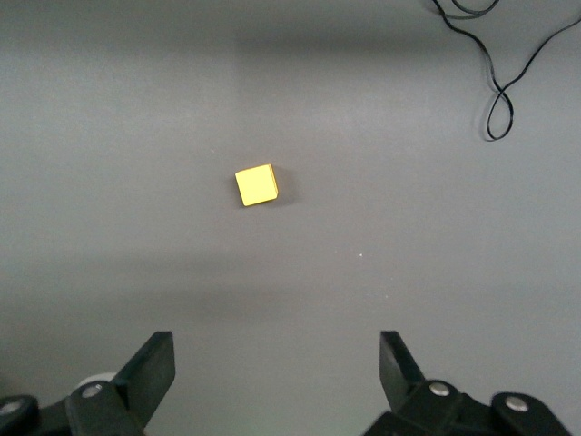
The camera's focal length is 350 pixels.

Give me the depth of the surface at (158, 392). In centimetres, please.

13.6

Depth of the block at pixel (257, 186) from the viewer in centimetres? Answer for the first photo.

51.1

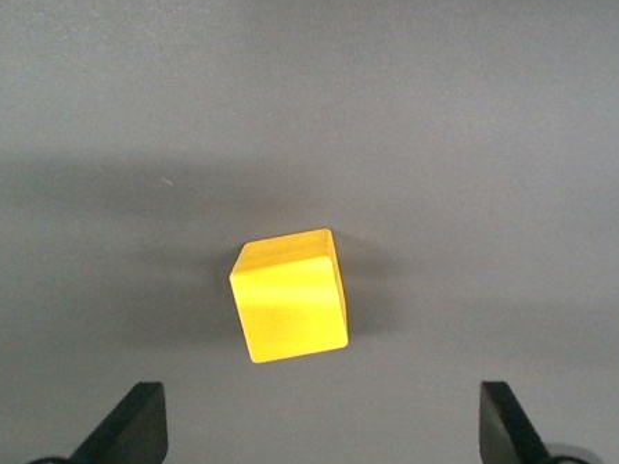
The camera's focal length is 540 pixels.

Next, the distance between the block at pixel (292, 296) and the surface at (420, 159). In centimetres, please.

10.4

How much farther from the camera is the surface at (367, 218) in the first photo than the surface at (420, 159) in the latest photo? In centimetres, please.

27.8

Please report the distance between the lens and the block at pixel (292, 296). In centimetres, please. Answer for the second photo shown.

26.3

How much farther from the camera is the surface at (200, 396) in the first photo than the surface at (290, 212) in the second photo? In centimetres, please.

32.5

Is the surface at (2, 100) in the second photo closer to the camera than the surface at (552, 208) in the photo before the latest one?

yes

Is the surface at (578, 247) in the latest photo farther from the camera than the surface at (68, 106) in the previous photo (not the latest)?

no

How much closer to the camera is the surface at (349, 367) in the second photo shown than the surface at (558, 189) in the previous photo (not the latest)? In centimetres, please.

23.3

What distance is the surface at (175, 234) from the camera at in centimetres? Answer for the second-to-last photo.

57.5

